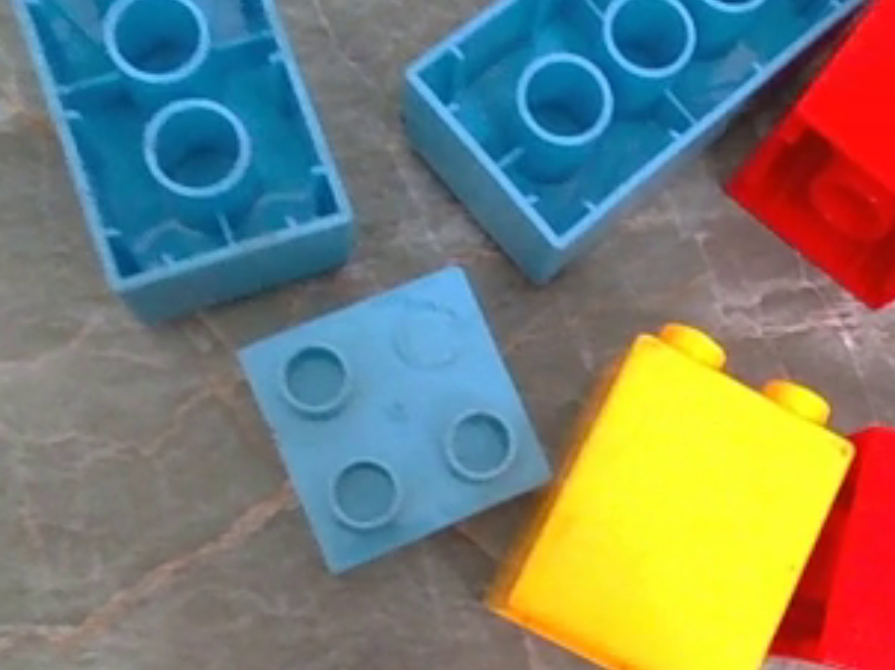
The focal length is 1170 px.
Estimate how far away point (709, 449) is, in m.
0.146
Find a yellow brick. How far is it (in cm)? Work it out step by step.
Location: (662, 555)
Edge pixels: (608, 664), (746, 389)
Size in pixels = sqrt((746 - 608)^2 + (664 - 389)^2) = 308 px
Real size: about 3.9 cm
Depth = focal length * real size / size in pixels = 1170 * 3.9 / 308 = 14.8 cm
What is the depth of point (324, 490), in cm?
15.0
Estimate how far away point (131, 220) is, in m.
0.158
